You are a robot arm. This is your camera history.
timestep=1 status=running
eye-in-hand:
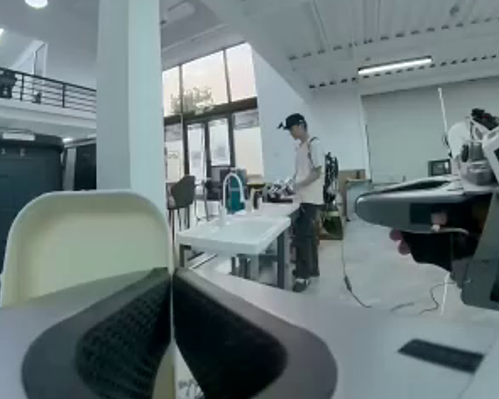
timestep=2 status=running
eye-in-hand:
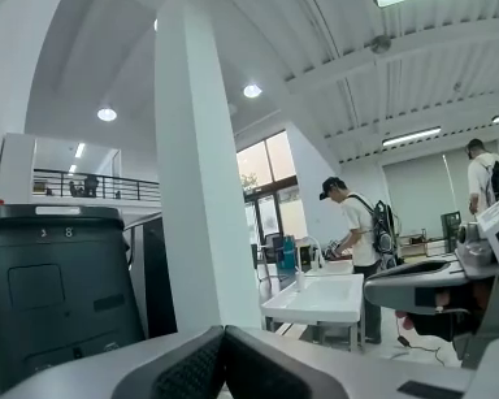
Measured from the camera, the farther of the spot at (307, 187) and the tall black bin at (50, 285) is the spot at (307, 187).
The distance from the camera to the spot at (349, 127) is 3.56 meters.
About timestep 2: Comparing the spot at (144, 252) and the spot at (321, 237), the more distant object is the spot at (321, 237).
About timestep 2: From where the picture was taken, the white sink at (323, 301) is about 0.91 meters away.
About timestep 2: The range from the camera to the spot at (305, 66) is 2.06 meters.
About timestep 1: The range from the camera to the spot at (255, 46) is 2.82 meters.
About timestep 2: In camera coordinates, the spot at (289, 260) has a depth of 4.25 meters.
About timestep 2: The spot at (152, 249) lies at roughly 0.88 meters from the camera.
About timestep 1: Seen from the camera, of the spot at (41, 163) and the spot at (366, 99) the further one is the spot at (366, 99).
